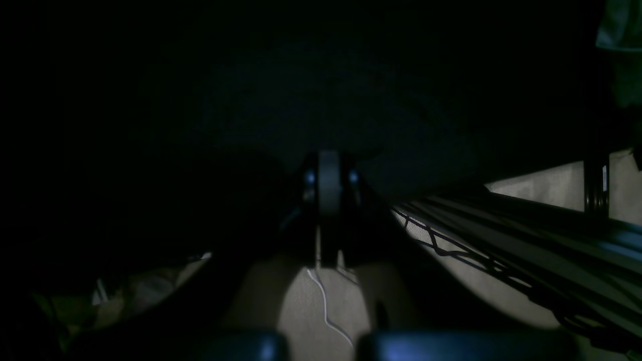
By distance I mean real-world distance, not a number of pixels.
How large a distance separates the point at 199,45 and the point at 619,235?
11.94 inches

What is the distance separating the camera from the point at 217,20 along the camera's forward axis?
12.2 cm

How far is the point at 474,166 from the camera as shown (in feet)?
0.477

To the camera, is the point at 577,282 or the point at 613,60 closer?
the point at 613,60

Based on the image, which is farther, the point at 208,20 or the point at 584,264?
the point at 584,264

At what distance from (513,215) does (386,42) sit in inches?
9.45

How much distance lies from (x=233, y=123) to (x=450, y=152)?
0.110m

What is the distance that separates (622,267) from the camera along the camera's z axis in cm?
18.5

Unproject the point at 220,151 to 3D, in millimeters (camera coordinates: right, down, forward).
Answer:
(-50, -15, 128)

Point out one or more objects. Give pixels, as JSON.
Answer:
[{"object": "wire rack", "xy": [502, 240]}]

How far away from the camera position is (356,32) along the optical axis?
133 millimetres

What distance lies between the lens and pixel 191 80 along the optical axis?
123mm

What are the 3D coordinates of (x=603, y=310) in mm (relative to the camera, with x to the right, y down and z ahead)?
(208, 95, 200)

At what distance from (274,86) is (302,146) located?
0.102ft

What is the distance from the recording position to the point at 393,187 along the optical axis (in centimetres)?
13.9

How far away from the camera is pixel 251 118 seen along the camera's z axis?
12.9 centimetres

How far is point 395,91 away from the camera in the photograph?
0.138 metres
